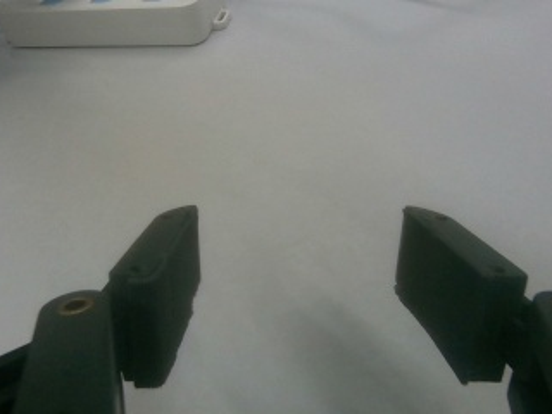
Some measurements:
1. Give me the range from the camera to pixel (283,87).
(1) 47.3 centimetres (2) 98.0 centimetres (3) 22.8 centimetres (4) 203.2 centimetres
(3)
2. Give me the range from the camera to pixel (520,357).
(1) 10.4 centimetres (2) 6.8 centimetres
(2)
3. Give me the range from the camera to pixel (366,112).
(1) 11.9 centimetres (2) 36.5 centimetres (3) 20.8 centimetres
(3)
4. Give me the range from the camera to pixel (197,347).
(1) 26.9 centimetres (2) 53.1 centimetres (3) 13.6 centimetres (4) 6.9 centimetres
(3)
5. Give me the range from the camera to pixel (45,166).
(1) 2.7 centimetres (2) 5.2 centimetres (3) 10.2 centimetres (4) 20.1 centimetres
(4)
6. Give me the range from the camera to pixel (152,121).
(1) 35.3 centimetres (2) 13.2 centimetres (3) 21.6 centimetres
(3)
